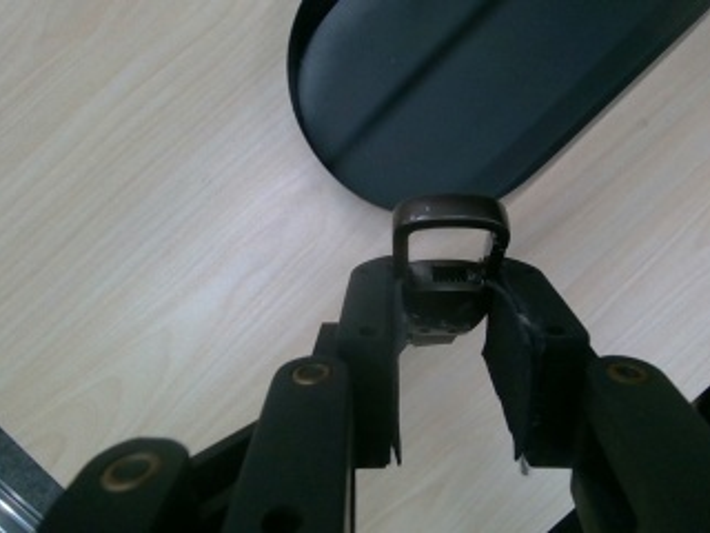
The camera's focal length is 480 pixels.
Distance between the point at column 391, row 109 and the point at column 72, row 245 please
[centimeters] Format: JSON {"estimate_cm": 20.2}
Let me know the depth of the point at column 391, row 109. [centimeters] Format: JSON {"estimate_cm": 27.7}
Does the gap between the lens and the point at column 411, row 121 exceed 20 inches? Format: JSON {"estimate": false}
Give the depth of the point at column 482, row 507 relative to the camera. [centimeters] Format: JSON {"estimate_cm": 29.3}
